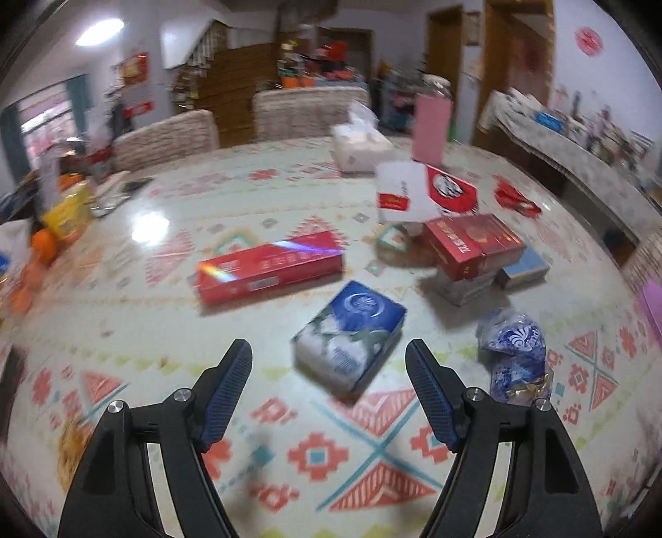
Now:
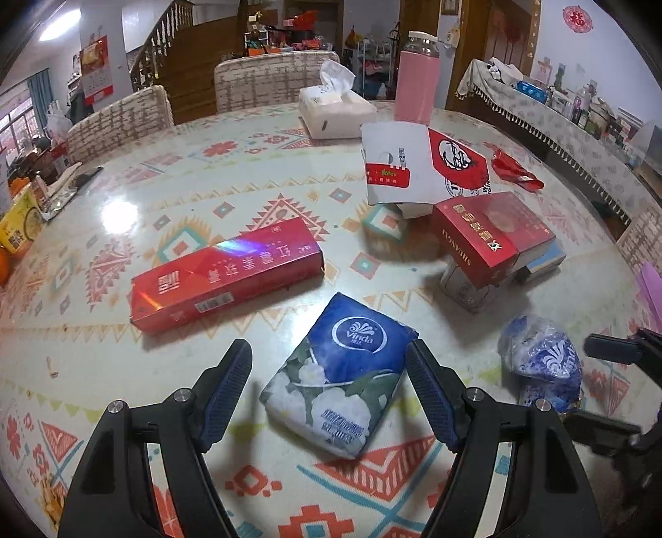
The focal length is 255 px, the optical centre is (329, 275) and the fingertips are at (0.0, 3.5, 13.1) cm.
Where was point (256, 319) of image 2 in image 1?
[293, 298]
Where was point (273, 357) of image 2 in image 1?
[304, 320]
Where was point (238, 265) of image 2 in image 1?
[282, 259]
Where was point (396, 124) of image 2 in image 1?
[401, 164]
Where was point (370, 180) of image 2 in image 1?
[380, 205]
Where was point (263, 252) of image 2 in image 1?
[300, 251]
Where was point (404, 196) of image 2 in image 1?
[404, 217]
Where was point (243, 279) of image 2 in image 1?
[286, 268]
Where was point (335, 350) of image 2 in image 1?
[346, 312]
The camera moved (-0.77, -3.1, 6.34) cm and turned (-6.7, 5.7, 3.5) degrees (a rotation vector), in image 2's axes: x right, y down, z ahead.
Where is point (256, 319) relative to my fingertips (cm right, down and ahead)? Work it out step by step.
In image 1: (293, 298)
Lens distortion: small
Corrected for the turn = (293, 298) rotated by (6.7, -5.7, -3.5) degrees = (267, 271)
Parallax in y = 271 - 319 = -48 px
Pixels from centre = 271 - 275 = -4 px
Depth = (focal length * move down - pixels from centre * move ahead) / parallax = (255 * (-3.1) - (-4) * 6.34) / (-48) = (-790.5 - (-25.36)) / (-48) = -765.14 / (-48) = 15.9 cm
Right of the camera ≈ -4.8 cm
Down from the camera ≈ 2.8 cm
Offset = (right, down, depth) - fingertips = (-4.8, 2.8, 15.9) - (0.0, 3.5, 13.1) = (-4.8, -0.7, 2.8) cm
Between the fingers? no
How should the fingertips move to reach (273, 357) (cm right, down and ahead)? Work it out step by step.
In image 1: (304, 320)
Lens distortion: small
Corrected for the turn = (304, 320) rotated by (6.7, -5.7, -3.5) degrees = (280, 292)
Parallax in y = 292 - 357 = -65 px
Pixels from centre = 292 - 275 = 17 px
Depth = (focal length * move down - pixels from centre * move ahead) / parallax = (255 * (-3.1) - 17 * 6.34) / (-65) = (-790.5 - 107.78) / (-65) = -898.28 / (-65) = 13.8 cm
Right of the camera ≈ -3.2 cm
Down from the camera ≈ 4.7 cm
Offset = (right, down, depth) - fingertips = (-3.2, 4.7, 13.8) - (0.0, 3.5, 13.1) = (-3.2, 1.2, 0.7) cm
Between the fingers? maybe
